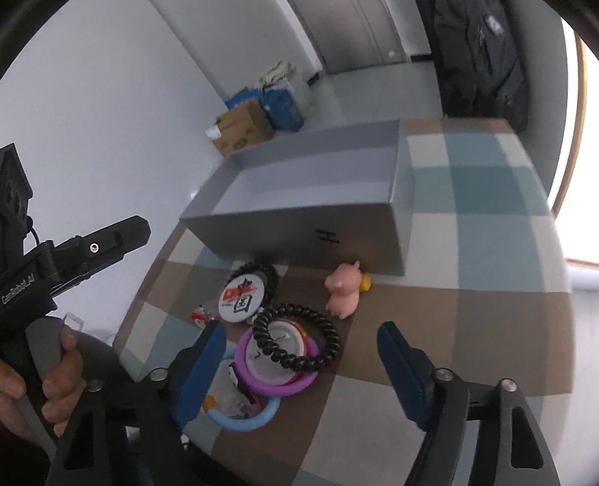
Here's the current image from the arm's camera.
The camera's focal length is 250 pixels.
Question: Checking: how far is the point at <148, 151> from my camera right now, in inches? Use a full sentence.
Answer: The distance between the lens and the point at <148, 151> is 35.1 inches.

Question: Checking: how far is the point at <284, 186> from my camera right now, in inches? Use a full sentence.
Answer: The distance between the lens and the point at <284, 186> is 10.2 inches.

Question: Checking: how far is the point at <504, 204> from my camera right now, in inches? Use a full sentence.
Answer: The distance between the lens and the point at <504, 204> is 5.4 inches.

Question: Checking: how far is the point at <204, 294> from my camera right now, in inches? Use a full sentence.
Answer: The distance between the lens and the point at <204, 294> is 8.6 inches.

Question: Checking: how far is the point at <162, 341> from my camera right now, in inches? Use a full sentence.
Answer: The distance between the lens and the point at <162, 341> is 8.0 inches.

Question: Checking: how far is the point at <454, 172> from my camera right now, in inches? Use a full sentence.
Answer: The distance between the lens and the point at <454, 172> is 7.0 inches.

